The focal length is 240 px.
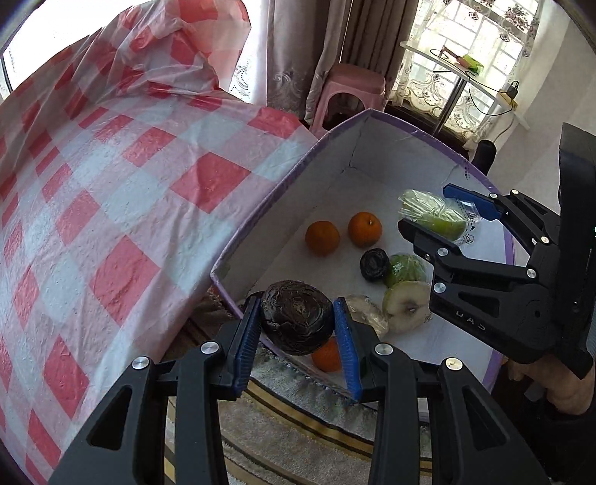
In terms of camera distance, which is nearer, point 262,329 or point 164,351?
point 262,329

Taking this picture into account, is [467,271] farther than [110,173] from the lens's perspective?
No

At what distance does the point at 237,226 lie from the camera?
0.173 meters

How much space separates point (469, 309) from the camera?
9.4 cm

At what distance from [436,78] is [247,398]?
1.882m

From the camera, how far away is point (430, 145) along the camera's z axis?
280 millimetres

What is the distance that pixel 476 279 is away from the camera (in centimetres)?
10.8

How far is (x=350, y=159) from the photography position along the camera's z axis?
36.1 centimetres

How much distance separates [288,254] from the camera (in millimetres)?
289

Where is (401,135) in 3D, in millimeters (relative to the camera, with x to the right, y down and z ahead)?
(148, -154, 292)

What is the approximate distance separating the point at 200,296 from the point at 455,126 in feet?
6.234

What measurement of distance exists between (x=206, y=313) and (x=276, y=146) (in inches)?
6.75

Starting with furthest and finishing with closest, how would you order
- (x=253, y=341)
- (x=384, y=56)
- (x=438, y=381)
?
(x=384, y=56), (x=253, y=341), (x=438, y=381)

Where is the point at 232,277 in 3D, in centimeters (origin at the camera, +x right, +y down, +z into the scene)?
(-5.3, 2.8, 18.4)

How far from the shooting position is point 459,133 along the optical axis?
1319mm

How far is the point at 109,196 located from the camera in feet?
0.578

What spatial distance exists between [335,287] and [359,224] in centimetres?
8.3

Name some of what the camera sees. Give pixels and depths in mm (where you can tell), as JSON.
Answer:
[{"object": "small side table", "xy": [460, 70]}, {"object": "dark wrinkled round fruit", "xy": [295, 316], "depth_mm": 108}, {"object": "striped cushion", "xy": [298, 433], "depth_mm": 110}, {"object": "pink stool", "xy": [355, 87], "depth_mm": 880}, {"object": "green wrapped fruit", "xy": [407, 268], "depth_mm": 262}, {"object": "purple-edged white box", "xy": [260, 217], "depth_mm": 182}]
